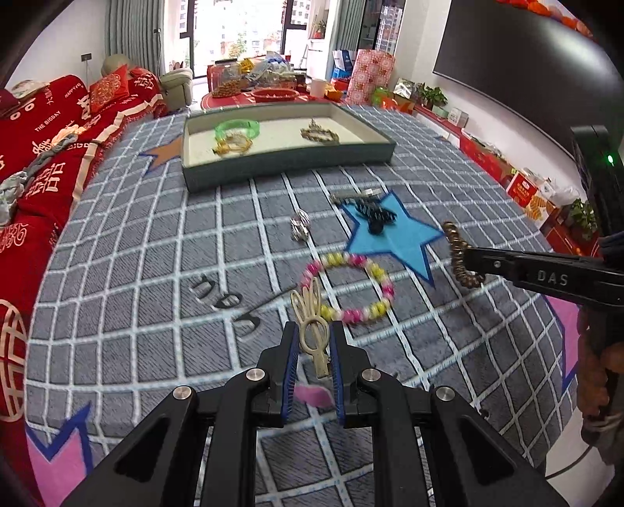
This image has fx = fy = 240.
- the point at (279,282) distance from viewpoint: 18.1 cm
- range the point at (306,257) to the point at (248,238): 5.4 cm
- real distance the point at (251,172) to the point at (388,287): 19.2 cm
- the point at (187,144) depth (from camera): 29.2 cm
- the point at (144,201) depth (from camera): 22.5 cm
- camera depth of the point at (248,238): 20.4 cm
